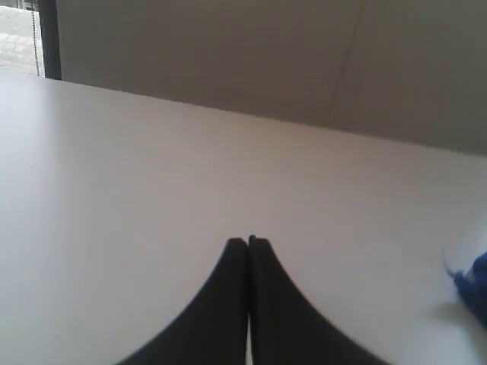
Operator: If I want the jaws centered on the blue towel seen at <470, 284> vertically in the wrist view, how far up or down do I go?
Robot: Down: 18.4 centimetres.
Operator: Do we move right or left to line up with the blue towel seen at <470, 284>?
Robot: Right.
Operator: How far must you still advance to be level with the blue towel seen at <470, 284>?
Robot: 22.7 centimetres.
